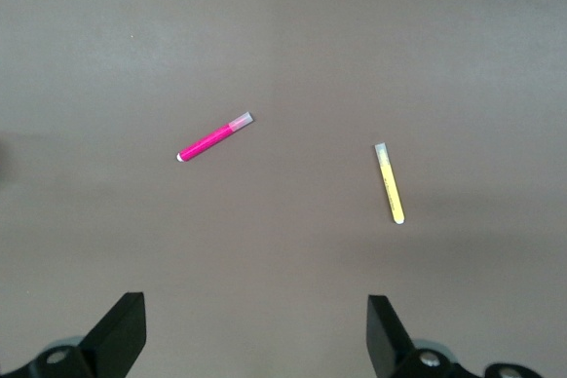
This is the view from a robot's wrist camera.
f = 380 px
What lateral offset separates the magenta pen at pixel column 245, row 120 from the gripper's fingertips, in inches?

1.9 inches to the left.

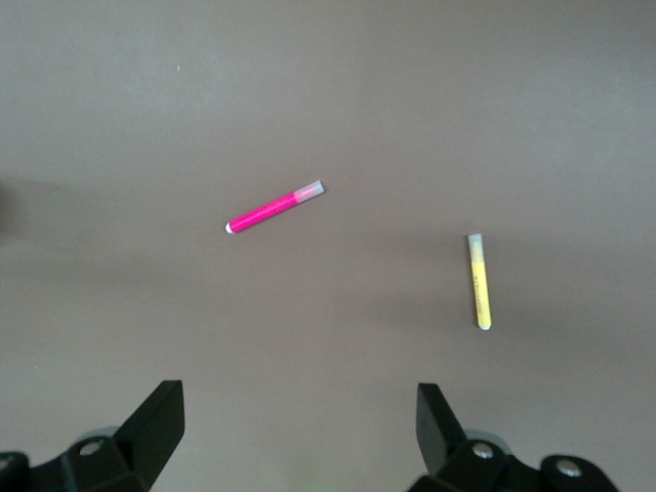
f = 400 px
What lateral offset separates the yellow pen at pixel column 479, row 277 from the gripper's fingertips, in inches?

8.2 inches to the right.

